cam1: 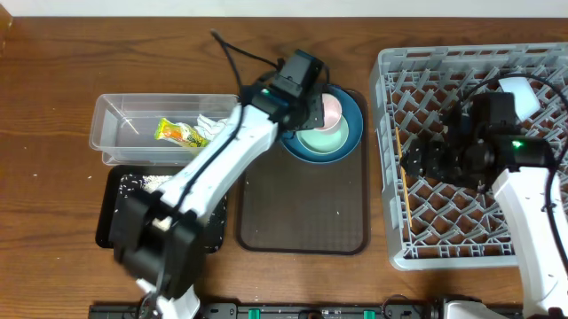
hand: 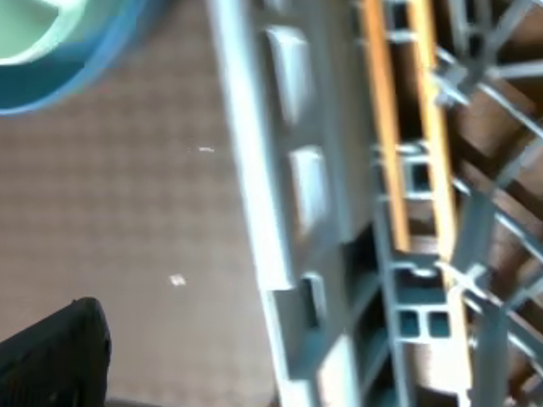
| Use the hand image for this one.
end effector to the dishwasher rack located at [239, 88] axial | 7 cm |
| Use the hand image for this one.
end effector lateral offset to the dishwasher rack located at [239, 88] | Left: 3 cm |
